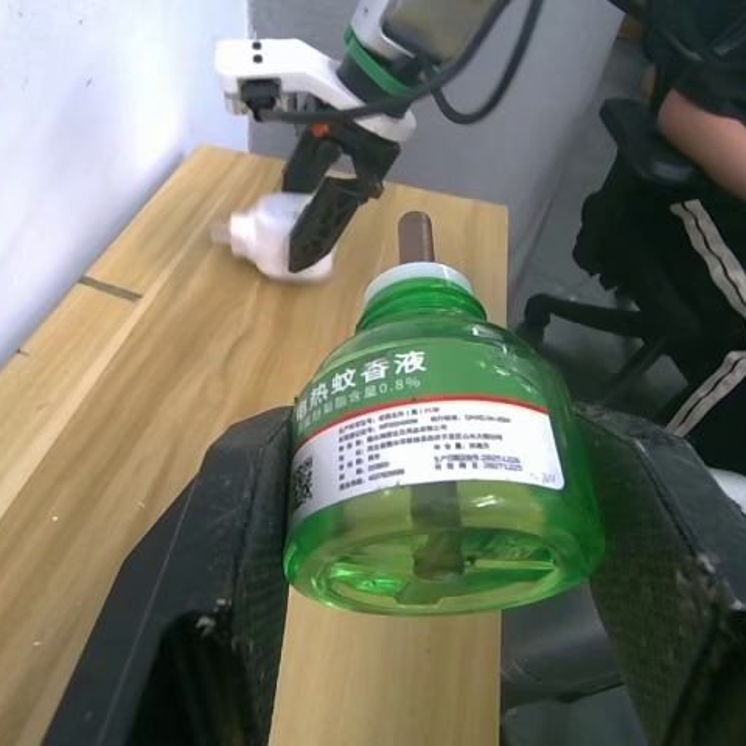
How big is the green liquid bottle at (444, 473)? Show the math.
Real size ≈ 5.5 cm
Edge pixels: (444, 266), (444, 613)
Size in pixels = 613 - 266 = 347 px
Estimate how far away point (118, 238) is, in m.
0.46
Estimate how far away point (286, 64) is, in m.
0.33
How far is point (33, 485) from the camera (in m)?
0.31
